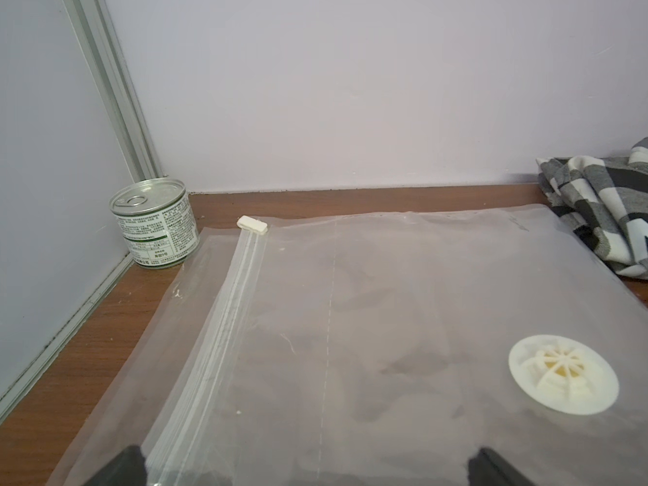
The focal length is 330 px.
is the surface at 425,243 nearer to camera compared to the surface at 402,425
no
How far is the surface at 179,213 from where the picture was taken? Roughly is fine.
0.33 meters
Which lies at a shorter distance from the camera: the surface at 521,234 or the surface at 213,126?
the surface at 521,234
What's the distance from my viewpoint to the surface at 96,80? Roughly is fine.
0.38 meters
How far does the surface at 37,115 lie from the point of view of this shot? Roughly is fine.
0.31 meters
